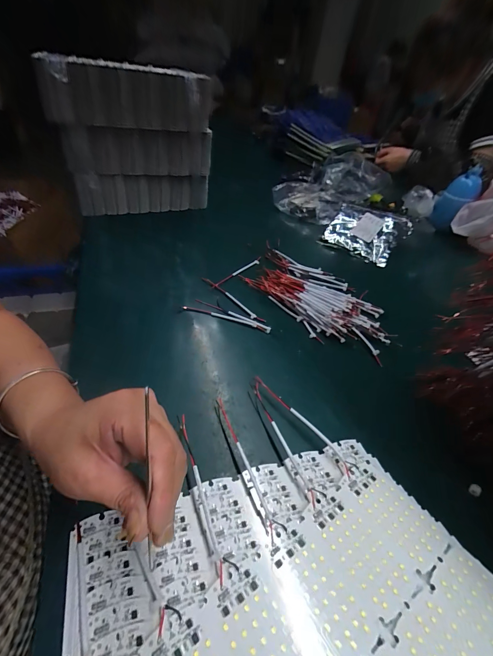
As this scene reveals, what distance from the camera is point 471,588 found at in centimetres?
21.8

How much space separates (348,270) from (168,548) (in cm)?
61.7

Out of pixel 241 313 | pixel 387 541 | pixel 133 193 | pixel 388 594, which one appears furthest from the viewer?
pixel 133 193

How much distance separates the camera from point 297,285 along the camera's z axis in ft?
1.672

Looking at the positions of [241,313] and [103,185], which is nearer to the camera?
[241,313]

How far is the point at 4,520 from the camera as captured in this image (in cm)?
26.6

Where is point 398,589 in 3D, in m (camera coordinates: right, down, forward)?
(0.116, 0.201, 0.215)

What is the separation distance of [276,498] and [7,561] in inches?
9.93

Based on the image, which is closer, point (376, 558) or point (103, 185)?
point (376, 558)

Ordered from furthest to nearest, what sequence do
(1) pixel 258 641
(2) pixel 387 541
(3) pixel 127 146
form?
(3) pixel 127 146
(2) pixel 387 541
(1) pixel 258 641

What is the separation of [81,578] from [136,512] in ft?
0.410

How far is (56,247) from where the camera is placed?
1.019 metres

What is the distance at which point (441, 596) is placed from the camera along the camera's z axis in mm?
214

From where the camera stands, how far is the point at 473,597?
0.214m

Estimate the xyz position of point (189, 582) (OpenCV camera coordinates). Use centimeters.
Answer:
(-4.5, 19.9, 21.5)

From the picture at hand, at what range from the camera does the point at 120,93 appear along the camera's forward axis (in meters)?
0.500

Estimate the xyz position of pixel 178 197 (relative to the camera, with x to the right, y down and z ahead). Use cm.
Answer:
(-16.0, -30.6, 68.3)

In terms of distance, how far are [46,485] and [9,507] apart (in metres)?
0.049

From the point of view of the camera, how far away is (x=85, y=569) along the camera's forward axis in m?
0.216

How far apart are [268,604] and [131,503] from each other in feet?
0.448

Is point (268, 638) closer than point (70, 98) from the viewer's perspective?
Yes

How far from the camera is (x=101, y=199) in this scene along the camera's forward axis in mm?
611

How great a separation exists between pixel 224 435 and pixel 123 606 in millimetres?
159
